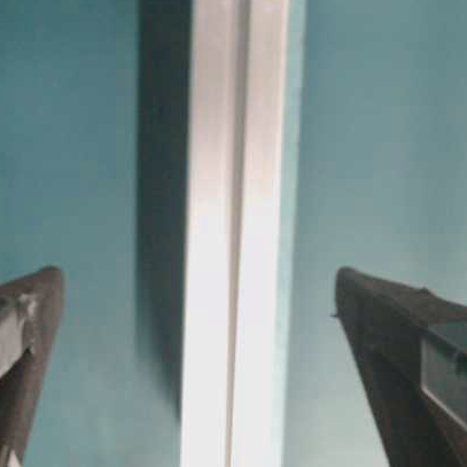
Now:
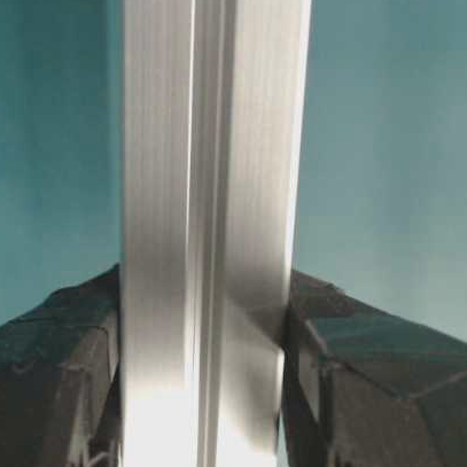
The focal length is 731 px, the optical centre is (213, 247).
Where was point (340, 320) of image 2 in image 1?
on the gripper
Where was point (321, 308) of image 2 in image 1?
on the gripper
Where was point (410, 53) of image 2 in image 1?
[438, 82]
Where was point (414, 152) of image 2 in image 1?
[446, 190]
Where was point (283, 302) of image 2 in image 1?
moved
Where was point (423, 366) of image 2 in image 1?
on the gripper
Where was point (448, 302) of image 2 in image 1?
out of view
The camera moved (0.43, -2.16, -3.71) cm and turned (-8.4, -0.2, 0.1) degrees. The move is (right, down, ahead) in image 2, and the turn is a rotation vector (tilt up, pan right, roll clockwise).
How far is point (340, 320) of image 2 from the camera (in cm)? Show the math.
Match in image 1: it moves with the camera, so can't triangulate
Depth ≈ 12.8 cm
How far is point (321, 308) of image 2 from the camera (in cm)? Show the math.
Match in image 1: it moves with the camera, so can't triangulate
Depth ≈ 13.5 cm
